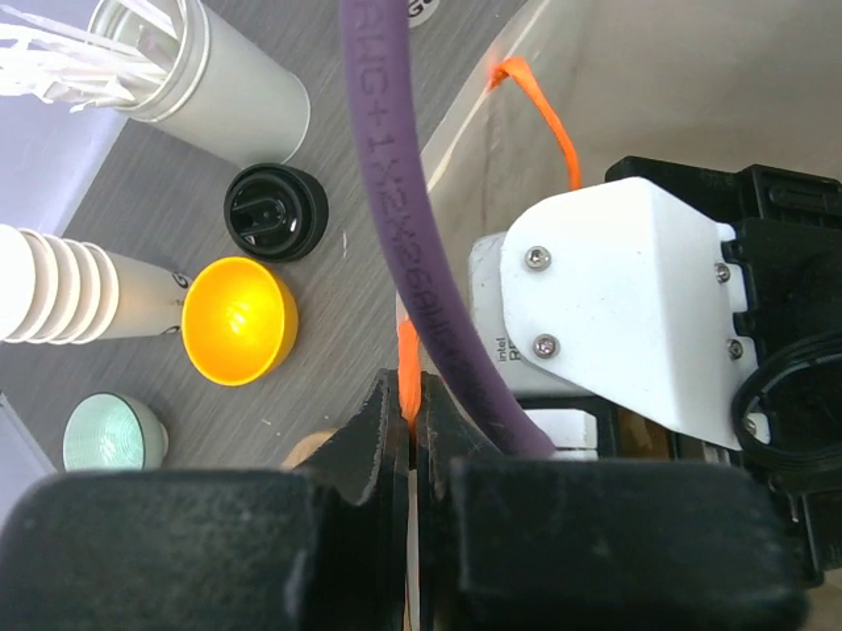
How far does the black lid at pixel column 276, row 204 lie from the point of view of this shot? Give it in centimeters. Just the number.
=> 45.3
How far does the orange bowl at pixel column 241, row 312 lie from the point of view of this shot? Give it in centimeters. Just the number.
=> 48.0
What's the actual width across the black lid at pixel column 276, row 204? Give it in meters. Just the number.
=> 0.090
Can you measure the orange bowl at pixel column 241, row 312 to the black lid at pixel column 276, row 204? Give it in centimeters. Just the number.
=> 10.6
